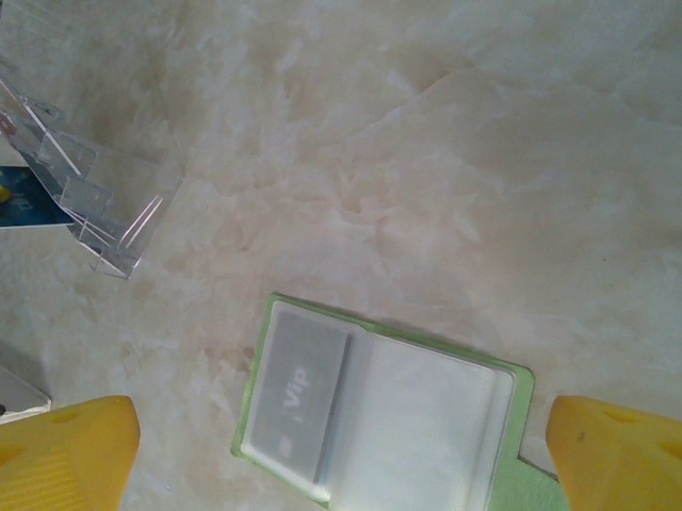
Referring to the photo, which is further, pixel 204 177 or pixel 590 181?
pixel 204 177

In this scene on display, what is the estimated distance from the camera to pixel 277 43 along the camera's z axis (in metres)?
0.294

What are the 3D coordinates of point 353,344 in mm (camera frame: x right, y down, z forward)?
(7, 46, 228)

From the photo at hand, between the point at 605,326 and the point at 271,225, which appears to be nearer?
the point at 605,326

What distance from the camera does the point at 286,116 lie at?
0.923 feet

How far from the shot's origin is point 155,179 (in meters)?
0.346

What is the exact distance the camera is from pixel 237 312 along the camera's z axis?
0.283 metres

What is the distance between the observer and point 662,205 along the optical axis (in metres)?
0.172

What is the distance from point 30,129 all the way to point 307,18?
19.7cm

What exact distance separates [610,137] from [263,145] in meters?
0.203

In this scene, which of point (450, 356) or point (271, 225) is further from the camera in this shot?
point (271, 225)

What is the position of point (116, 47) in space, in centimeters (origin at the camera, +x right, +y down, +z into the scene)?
(-21.8, -20.6, 40.2)

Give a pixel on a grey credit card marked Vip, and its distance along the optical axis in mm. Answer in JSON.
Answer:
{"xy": [298, 399], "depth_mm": 239}

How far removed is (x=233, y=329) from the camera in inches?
11.11

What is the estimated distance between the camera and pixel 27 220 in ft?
0.912

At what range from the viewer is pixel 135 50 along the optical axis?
38.4cm

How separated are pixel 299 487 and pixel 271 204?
0.563 ft

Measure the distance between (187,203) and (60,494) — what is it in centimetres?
27.4
